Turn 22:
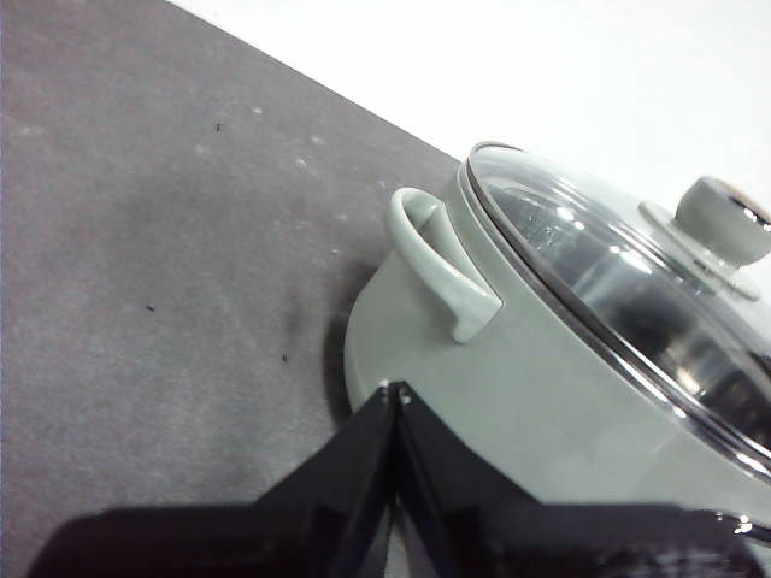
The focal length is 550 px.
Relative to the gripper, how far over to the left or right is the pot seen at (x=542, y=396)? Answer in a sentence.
The lateral shift required before the jaws line up with the pot seen at (x=542, y=396) is 5.3 cm to the right.
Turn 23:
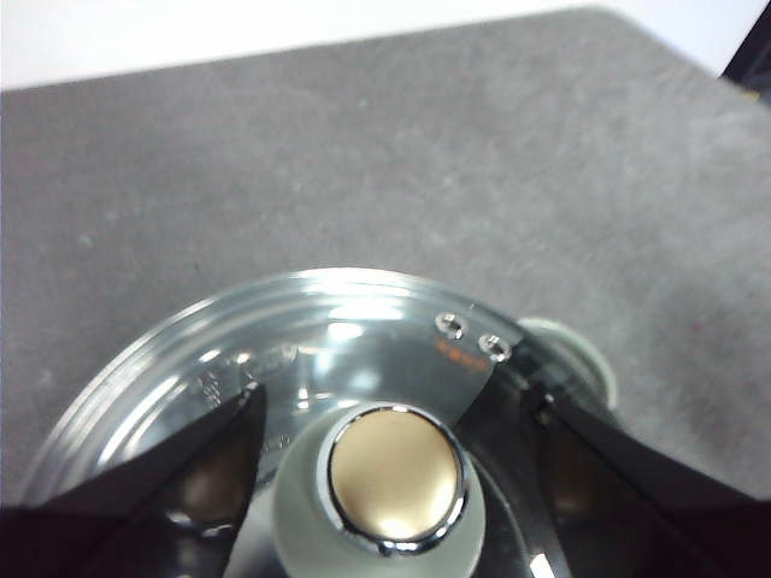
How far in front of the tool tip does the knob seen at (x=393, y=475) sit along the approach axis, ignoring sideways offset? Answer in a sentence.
The gripper's remaining advance to be level with the knob seen at (x=393, y=475) is 1.7 cm.
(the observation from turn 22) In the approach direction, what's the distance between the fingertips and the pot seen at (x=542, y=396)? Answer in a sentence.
The gripper's remaining advance to be level with the pot seen at (x=542, y=396) is 5.6 cm.
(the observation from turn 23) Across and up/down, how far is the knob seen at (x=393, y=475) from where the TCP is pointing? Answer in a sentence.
In the plane perpendicular to the gripper's axis, the tool must move to align with the knob seen at (x=393, y=475) by 0.0 cm to the left and 3.6 cm down.
